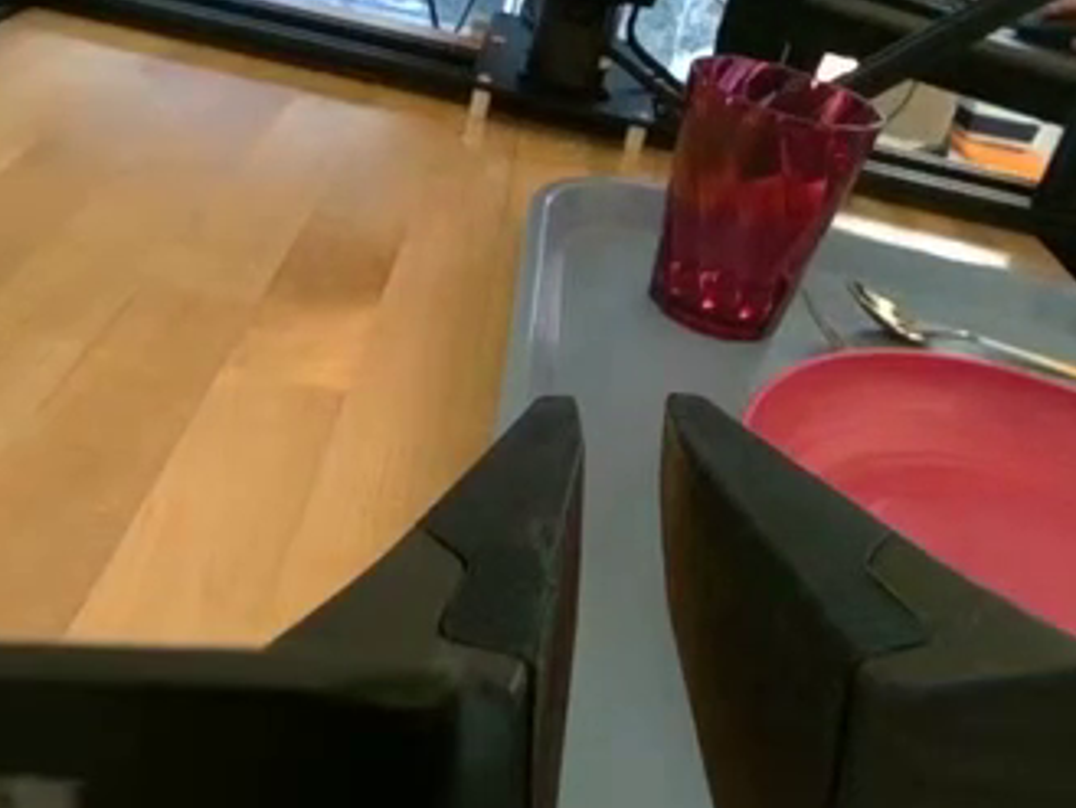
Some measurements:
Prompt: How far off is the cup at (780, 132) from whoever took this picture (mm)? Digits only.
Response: 445

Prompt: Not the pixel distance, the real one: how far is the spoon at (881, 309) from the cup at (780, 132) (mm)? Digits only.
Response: 150

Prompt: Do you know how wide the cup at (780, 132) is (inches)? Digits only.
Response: 2.9

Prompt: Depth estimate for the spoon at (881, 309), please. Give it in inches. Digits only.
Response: 21.5

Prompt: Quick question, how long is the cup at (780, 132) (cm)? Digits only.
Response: 13.0

